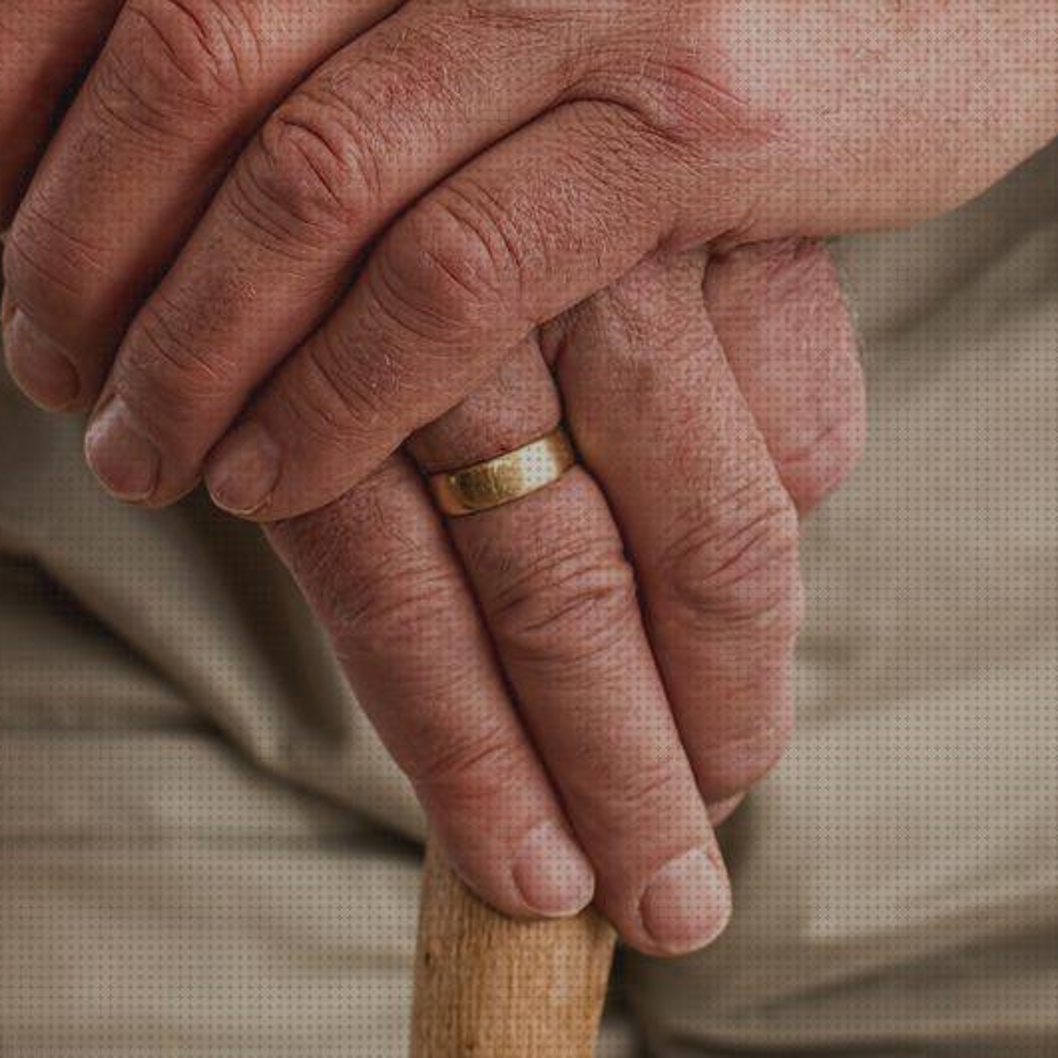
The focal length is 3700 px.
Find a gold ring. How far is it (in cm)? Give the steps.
Position in the image: (505, 475)
Edges: (437, 501), (578, 451)
Size in pixels = √((578 - 437)² + (501 - 451)²) = 150 px
Real size ≈ 2.1 cm
Depth = focal length × real size / size in pixels = 3700 × 2.1 / 150 = 51.8 cm
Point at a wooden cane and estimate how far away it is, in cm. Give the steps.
Position in the image: (505, 977)
Edges: (419, 947), (604, 1013)
Size in pixels = √((604 - 419)² + (1013 - 947)²) = 196 px
Real size ≈ 2.8 cm
Depth = focal length × real size / size in pixels = 3700 × 2.8 / 196 = 52.9 cm
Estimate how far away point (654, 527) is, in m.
0.53
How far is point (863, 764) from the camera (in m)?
0.62
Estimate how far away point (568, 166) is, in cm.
50.8
